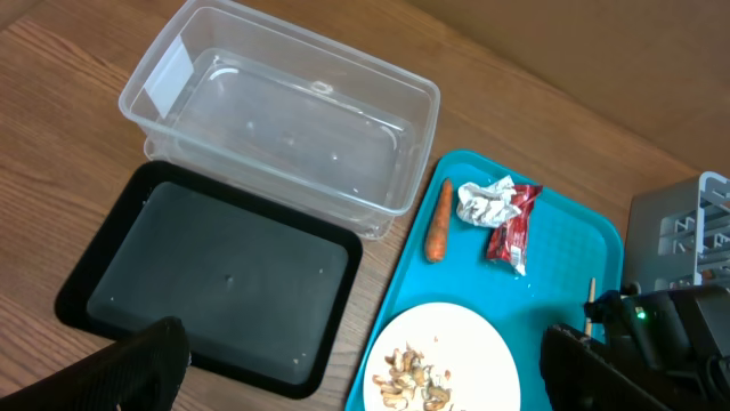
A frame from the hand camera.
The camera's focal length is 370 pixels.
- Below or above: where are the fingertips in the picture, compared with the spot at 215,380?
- The fingertips appear above the spot at 215,380 in the picture.
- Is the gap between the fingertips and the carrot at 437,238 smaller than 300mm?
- No.
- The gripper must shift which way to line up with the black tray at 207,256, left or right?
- The side of the gripper that the black tray at 207,256 is on is the left.
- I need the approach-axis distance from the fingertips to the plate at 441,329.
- The gripper's remaining advance to be level with the plate at 441,329 is 271mm.
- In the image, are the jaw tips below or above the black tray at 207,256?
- In the image, the jaw tips are below the black tray at 207,256.
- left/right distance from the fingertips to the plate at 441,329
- Lining my fingers up with the plate at 441,329 takes a sideways move of 92mm to the right.
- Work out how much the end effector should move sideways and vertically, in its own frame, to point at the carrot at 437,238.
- To center the carrot at 437,238 on the tool axis, the gripper moves 90mm to the right and 171mm down.
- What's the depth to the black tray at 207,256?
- The black tray at 207,256 has a depth from the camera of 425mm.
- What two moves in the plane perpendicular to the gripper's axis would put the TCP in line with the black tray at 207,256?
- The sideways and vertical offset from the gripper's axis to the black tray at 207,256 is 184mm to the left and 166mm down.
